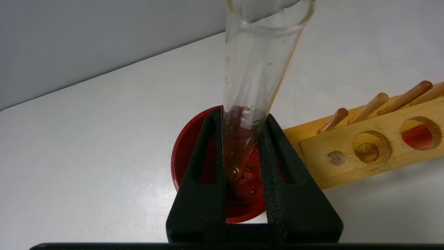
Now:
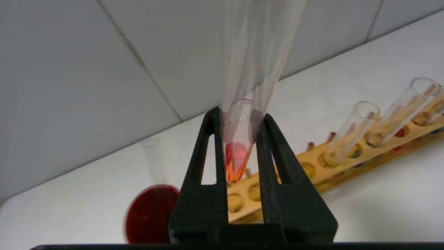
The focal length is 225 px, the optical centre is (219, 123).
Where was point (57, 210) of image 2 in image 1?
[64, 129]
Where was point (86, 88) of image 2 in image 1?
out of view
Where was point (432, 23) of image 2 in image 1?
out of view
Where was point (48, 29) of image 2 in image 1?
out of view
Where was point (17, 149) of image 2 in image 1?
out of view
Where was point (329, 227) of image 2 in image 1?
on the gripper
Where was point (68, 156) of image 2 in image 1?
[74, 57]
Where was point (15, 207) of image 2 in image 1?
[10, 119]
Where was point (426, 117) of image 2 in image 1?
out of view
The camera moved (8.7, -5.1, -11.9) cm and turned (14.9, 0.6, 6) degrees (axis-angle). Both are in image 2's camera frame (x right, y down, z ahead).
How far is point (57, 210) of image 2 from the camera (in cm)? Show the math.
In image 1: (64, 129)
Lens distortion: small
Without the rotation = (64, 129) rotated by (-14.9, -0.6, -6) degrees = (57, 207)
Disparity in y = 207 - 210 = -3 px, too small to triangulate
Depth by eye: about 41.0 cm
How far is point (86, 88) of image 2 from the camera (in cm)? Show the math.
In image 1: out of view, so can't triangulate
Depth by eye: about 32.6 cm
